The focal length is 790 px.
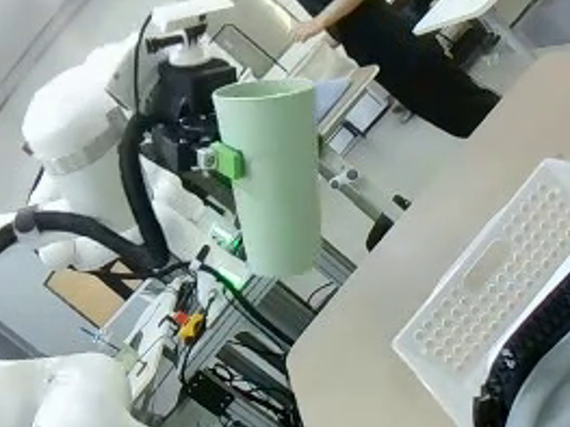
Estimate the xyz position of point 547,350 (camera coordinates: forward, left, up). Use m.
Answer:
(0.417, -0.146, -0.076)

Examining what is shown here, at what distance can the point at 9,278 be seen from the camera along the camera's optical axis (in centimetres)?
531.2

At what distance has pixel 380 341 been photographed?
34.37 inches

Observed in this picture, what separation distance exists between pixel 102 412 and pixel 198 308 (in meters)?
1.66

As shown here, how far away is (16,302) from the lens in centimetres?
534.5

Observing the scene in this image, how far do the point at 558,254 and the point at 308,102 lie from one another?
252mm

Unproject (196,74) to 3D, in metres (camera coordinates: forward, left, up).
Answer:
(0.700, 0.081, 0.125)

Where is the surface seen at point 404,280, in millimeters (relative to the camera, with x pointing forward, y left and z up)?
(945, -144, -81)

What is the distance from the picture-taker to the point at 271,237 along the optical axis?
0.66m

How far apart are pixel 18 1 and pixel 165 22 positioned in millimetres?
4257

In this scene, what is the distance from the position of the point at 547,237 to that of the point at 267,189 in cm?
24.3

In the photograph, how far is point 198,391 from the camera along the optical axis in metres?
2.29

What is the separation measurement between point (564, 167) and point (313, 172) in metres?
0.21

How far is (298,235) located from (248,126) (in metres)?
0.11

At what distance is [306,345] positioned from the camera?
3.565 feet

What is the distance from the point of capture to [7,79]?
210.66 inches

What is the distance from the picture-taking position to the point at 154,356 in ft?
7.54

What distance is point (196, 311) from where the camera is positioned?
8.148ft
